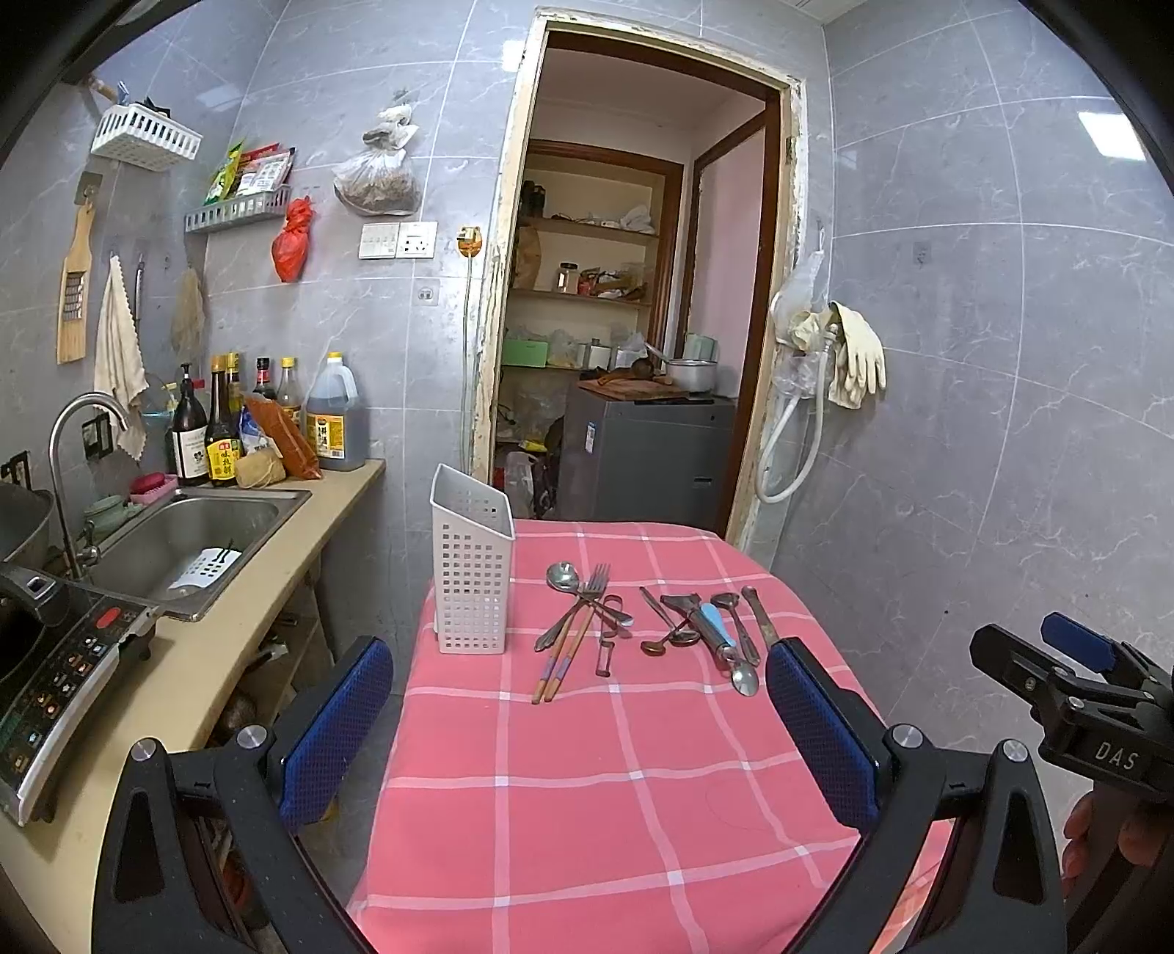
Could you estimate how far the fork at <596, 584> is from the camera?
59.3 cm
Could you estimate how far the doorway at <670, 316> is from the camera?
208.3 cm
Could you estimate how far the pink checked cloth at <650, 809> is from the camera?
27.3 cm
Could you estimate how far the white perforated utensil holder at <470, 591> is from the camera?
41.3 cm
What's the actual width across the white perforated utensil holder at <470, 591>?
7.1 cm
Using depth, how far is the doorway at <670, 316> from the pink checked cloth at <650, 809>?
220.2 cm
